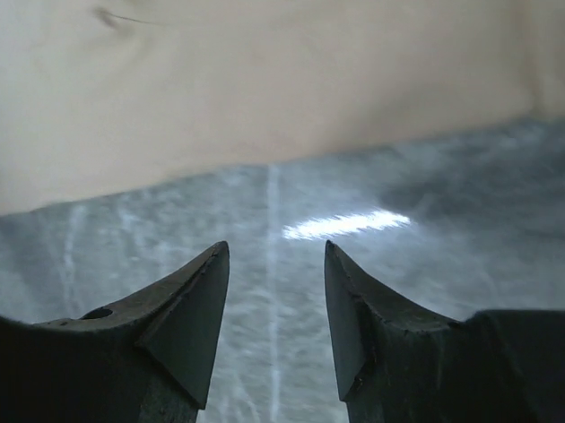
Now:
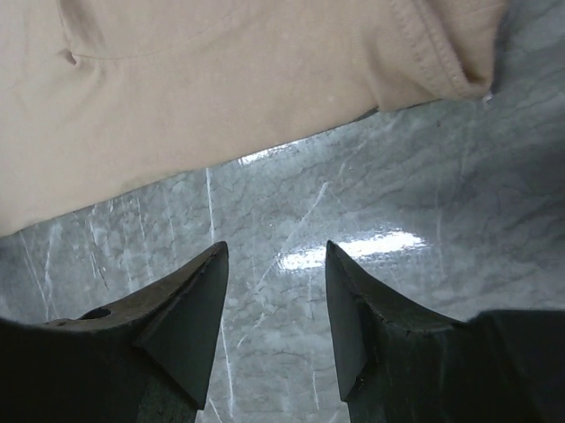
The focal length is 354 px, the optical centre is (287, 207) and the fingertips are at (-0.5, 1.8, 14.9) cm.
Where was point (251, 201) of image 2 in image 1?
[328, 206]
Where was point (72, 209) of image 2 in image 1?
[100, 193]
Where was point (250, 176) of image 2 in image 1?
[331, 179]
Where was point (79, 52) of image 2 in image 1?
[118, 12]
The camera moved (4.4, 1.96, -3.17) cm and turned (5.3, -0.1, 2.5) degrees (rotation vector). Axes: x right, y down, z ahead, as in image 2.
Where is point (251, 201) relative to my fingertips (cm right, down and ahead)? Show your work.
In image 1: (328, 206)
Lens distortion: small
Corrected for the turn = (328, 206) rotated by (-5.3, 0.1, -2.5) degrees = (329, 237)
Shift in x = 329 - 251 = 78 px
Pixels from centre = 329 - 287 = 42 px
Depth = (focal length × move right - pixels from centre × move ahead) / shift = (354 × 4.4 - 42 × (-3.17)) / 78 = (1557.6 - (-133.14)) / 78 = 1690.74 / 78 = 21.7 cm
Right of the camera = (x - centre x) × depth / focal length = (251 - 287) × 21.7 / 354 = -2.2 cm
Down from the camera = (y - centre y) × depth / focal length = (201 - 207) × 21.7 / 354 = -0.4 cm
From the fingertips = (right, down, depth) - fingertips = (-2.2, -0.4, 21.7) - (-0.5, 1.8, 14.9) = (-1.7, -2.2, 6.8) cm
Between the fingers? no
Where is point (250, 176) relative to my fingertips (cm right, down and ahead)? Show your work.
In image 1: (331, 179)
Lens distortion: small
Corrected for the turn = (331, 179) rotated by (-5.3, 0.1, -2.5) degrees = (331, 210)
Shift in x = 331 - 250 = 81 px
Pixels from centre = 331 - 287 = 44 px
Depth = (focal length × move right - pixels from centre × move ahead) / shift = (354 × 4.4 - 44 × (-3.17)) / 81 = (1557.6 - (-139.48)) / 81 = 1697.08 / 81 = 21.0 cm
Right of the camera = (x - centre x) × depth / focal length = (250 - 287) × 21.0 / 354 = -2.2 cm
Down from the camera = (y - centre y) × depth / focal length = (176 - 207) × 21.0 / 354 = -1.8 cm
From the fingertips = (right, down, depth) - fingertips = (-2.2, -1.8, 21.0) - (-0.5, 1.8, 14.9) = (-1.7, -3.6, 6.1) cm
Between the fingers? no
